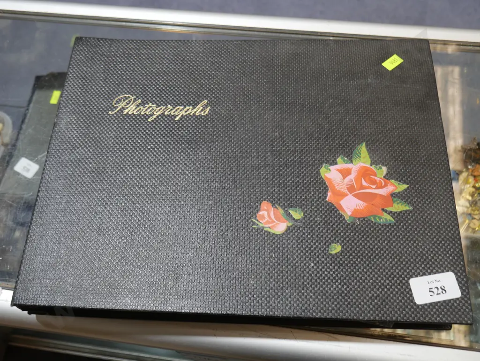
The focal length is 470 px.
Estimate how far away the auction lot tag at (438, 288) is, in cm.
38.9
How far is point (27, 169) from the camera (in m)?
0.645
